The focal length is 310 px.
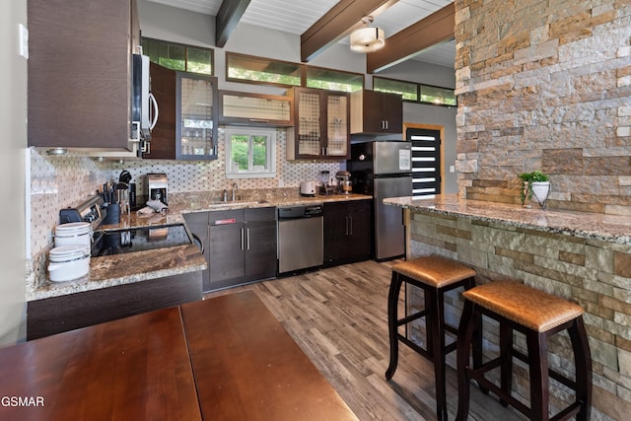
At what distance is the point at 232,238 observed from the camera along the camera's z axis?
363cm

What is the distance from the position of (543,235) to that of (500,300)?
17.2 inches

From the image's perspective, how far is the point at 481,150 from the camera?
208 centimetres

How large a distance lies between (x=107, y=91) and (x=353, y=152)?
3.86 m

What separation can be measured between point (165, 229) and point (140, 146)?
78 centimetres

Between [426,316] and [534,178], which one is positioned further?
[426,316]

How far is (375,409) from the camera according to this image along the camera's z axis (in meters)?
1.77

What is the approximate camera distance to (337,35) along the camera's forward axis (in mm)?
3650

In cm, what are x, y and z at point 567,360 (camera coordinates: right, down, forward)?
(120, 71, 149)

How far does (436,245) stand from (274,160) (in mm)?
2835

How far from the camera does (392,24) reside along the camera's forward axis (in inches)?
164

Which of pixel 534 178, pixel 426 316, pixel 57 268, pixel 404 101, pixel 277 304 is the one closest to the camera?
pixel 57 268

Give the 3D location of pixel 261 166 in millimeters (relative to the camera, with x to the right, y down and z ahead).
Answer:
(-753, -622, 4387)

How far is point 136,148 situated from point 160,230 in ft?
2.09

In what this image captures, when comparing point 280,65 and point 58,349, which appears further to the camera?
point 280,65

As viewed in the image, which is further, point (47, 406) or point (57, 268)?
point (57, 268)

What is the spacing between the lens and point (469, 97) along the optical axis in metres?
2.13

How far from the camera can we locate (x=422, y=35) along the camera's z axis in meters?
4.03

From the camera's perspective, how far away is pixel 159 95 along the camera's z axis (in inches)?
123

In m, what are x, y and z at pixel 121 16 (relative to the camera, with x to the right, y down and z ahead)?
(-0.80, -0.81, 1.30)

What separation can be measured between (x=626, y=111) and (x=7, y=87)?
2461mm

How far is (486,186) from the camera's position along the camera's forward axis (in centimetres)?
207

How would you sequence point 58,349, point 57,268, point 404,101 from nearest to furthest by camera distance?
1. point 58,349
2. point 57,268
3. point 404,101
